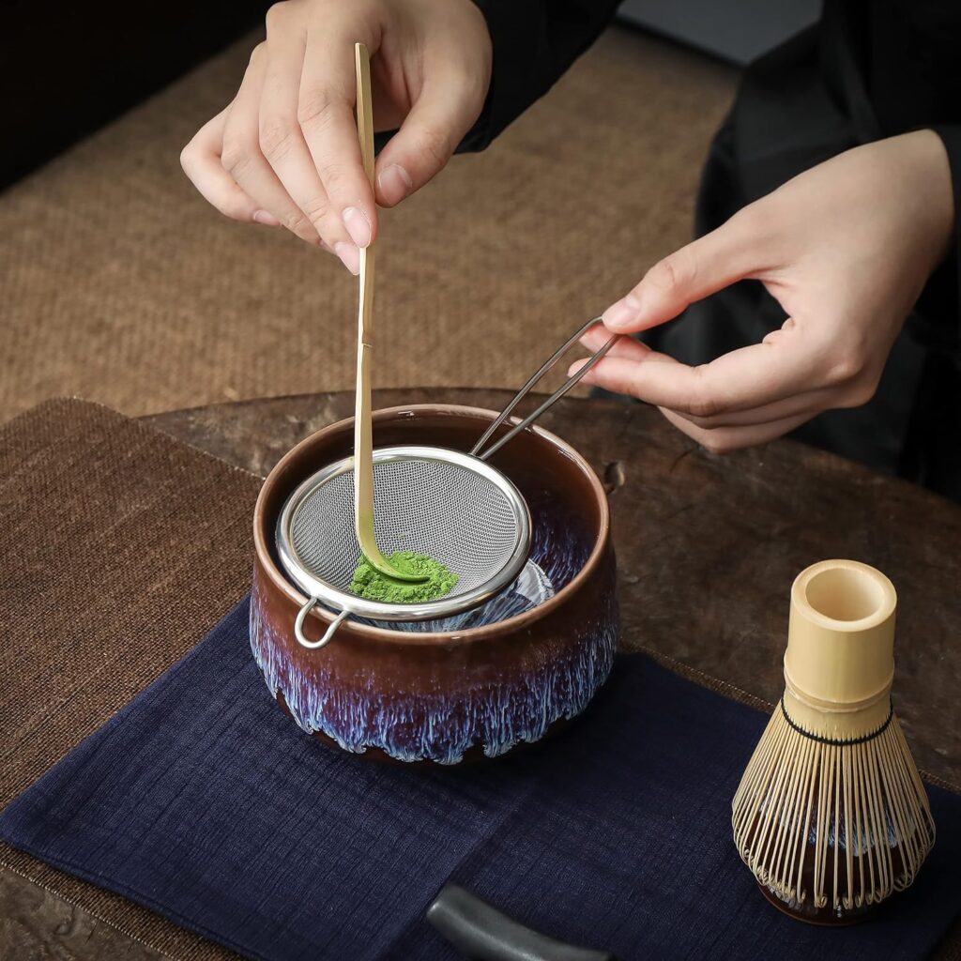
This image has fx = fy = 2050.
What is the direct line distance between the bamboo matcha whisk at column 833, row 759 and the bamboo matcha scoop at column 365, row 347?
About 7.6 inches.
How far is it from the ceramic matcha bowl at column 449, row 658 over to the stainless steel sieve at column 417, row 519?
3.6 inches
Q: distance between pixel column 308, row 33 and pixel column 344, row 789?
They're about 11.2 inches apart.
